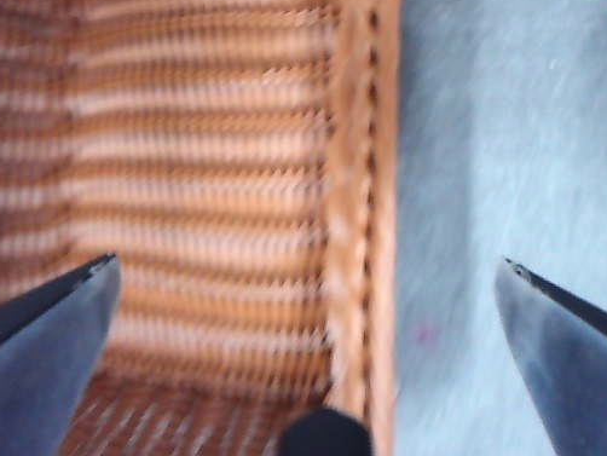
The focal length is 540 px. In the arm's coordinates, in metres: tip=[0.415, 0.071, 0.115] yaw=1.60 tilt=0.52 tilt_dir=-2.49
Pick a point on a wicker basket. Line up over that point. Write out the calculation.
Wicker basket: pixel (160, 63)
Where the gripper would land: (358, 252)
Gap right in the picture ≈ -0.106 m
Gap up in the picture ≈ 0.077 m
Picture right, in the arm's axes = (cos(yaw), sin(yaw)) = (cos(1.60), sin(1.60)) = (-0.029, 1.000)
Picture up, in the arm's axes = (-sin(yaw), cos(yaw)) = (-1.000, -0.029)
Move = gap right * picture right + gap up * picture up = -0.106 * (-0.029, 1.000) + 0.077 * (-1.000, -0.029) = (-0.074, -0.108) m
Target = tip + move = (0.415, 0.071) + (-0.074, -0.108) = (0.341, -0.037) m
Distance to move = sqrt((-0.074)^2 + (-0.108)^2) = 0.131 m
Lined up to begin with (within 0.02 m)? 0.131 >= 0.02, so no
